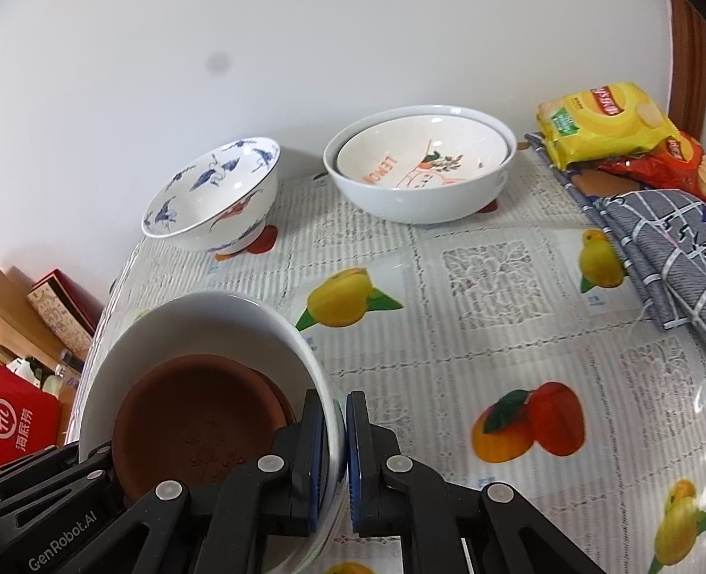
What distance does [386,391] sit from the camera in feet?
0.728

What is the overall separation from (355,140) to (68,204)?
523mm

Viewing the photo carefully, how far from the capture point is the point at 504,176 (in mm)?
256

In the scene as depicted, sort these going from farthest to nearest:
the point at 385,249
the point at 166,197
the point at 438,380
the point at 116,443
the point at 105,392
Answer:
the point at 166,197, the point at 385,249, the point at 438,380, the point at 105,392, the point at 116,443

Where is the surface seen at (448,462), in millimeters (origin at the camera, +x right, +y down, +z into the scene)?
(62, 109, 180)

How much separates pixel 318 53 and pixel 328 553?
0.485 meters

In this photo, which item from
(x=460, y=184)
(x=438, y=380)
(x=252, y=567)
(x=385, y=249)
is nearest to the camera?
(x=252, y=567)

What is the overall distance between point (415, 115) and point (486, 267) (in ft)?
0.729

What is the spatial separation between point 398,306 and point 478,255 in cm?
8.5

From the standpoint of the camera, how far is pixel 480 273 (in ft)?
0.864

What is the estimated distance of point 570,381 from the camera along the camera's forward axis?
0.190 meters

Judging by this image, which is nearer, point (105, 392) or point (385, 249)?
point (105, 392)

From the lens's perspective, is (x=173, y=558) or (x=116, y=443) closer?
(x=173, y=558)

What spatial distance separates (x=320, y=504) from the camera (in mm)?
72

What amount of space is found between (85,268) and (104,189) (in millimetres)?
227

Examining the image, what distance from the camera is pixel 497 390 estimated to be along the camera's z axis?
0.202 metres

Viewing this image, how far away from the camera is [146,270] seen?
1.310ft

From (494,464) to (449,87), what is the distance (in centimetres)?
41.8

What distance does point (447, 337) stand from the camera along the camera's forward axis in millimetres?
237

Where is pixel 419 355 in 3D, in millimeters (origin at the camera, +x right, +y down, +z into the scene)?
(49, 49, 234)

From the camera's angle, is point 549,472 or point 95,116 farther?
point 95,116

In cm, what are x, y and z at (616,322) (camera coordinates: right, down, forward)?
(21.7, 2.2, 20.4)

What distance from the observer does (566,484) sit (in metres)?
0.148
